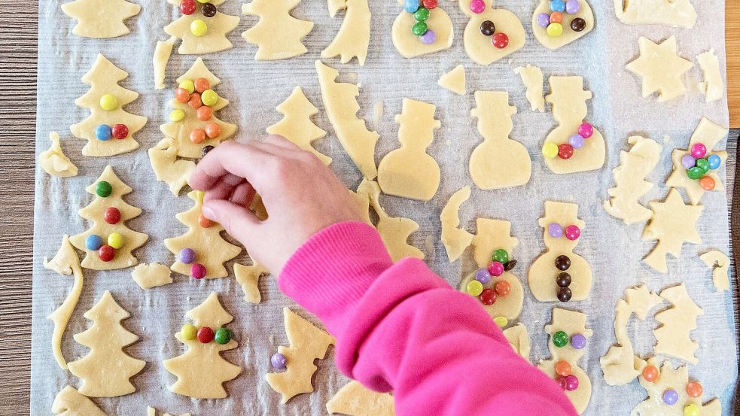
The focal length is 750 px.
Guess how far the christmas tree cookie at pixel x=108, y=226 is from the lens. Use cm. Format: JSON

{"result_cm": 59.7}

From the christmas tree cookie at pixel x=108, y=226, how far is the dough scrap at pixel x=69, y=302? Use cm. Format: JSON

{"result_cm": 6.6}

Straight-line distance, the spot at x=447, y=150 to the spot at x=118, y=202? Use cm. Format: JSON

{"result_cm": 27.0}

The spot at x=117, y=284 from the spot at x=371, y=56, distance? Use cm. Format: JSON

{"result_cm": 27.7}

